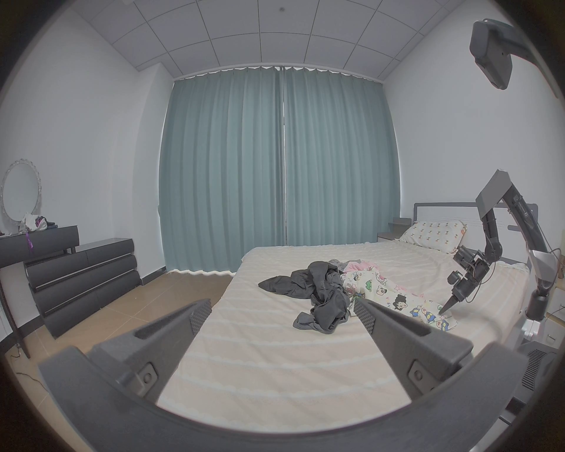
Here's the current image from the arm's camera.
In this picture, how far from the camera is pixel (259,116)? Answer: Approximately 1.623 meters.
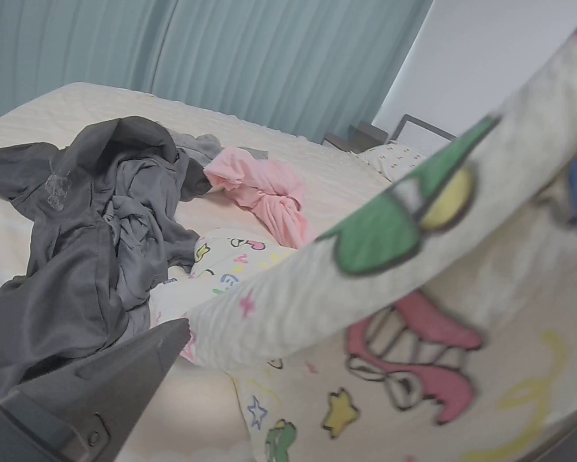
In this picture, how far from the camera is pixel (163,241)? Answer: Approximately 0.226 meters.
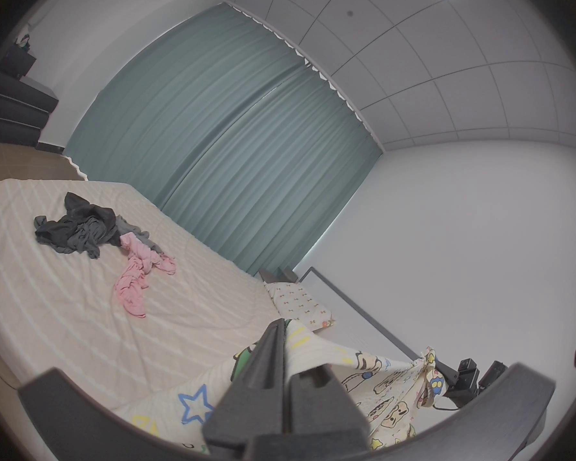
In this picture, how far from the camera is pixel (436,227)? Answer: Approximately 1.027 meters.
